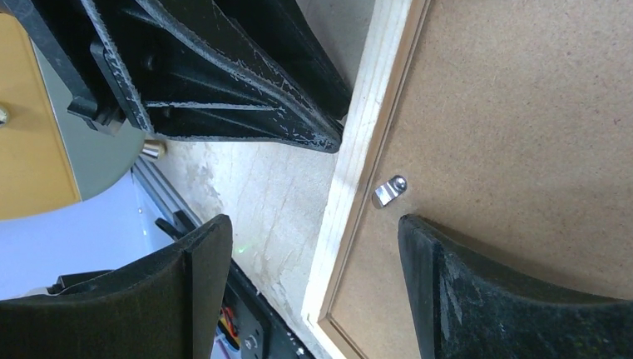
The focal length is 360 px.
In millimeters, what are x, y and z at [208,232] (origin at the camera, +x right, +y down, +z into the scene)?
(-35, 18, 119)

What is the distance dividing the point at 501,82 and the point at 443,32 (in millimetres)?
26

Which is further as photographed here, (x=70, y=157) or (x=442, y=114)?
(x=70, y=157)

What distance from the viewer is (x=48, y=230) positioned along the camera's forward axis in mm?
540

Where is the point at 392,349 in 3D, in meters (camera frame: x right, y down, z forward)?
(0.039, 0.088, 0.184)

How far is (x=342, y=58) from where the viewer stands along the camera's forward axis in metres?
0.167

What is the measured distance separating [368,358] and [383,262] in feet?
0.228

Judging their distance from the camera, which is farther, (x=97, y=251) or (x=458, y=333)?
(x=97, y=251)

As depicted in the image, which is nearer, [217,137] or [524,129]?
[524,129]

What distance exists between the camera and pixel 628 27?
83 mm

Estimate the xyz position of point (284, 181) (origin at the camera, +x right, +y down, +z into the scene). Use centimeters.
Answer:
(-2.1, 0.1, 23.9)

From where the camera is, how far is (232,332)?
0.398 meters

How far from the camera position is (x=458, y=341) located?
8.6 centimetres

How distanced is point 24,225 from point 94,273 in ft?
0.965

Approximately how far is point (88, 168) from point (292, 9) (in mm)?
317

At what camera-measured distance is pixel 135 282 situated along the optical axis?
0.078m

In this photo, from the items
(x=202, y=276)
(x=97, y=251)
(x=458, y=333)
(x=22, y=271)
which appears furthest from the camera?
(x=97, y=251)

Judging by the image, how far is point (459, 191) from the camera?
0.129 metres

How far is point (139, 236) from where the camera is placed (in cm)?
64.8

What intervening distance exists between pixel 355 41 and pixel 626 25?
0.097m

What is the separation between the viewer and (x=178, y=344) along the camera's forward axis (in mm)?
92

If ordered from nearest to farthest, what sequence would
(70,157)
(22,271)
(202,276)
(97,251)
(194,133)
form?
(202,276) < (194,133) < (70,157) < (22,271) < (97,251)

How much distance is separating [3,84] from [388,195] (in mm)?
322
